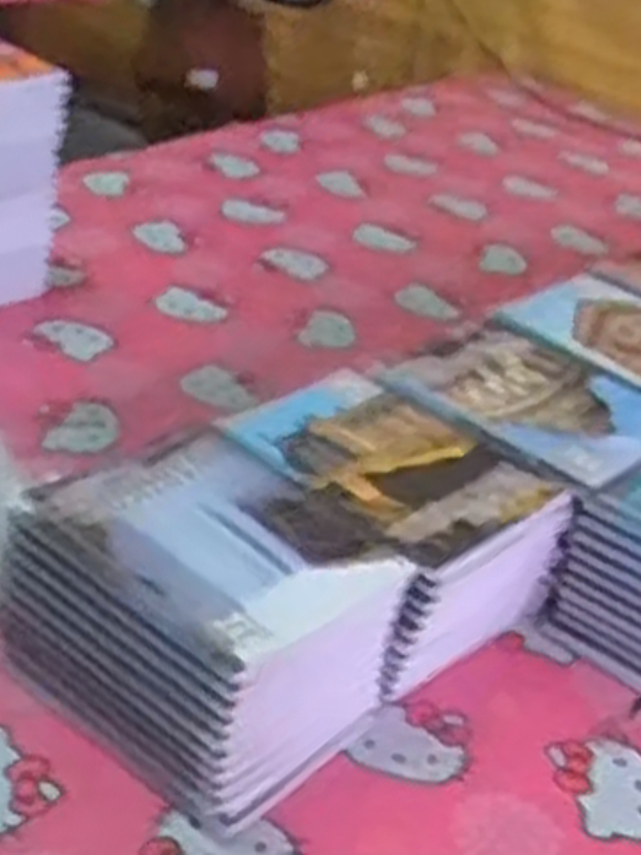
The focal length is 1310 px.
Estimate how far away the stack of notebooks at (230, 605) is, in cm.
80.8
